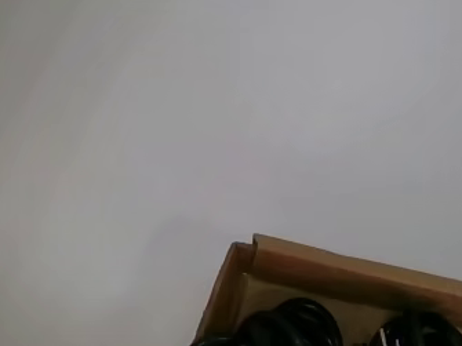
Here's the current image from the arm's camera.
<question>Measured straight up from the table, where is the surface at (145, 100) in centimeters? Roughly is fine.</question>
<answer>0 centimeters</answer>
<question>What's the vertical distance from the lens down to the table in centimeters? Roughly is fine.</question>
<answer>25 centimeters</answer>
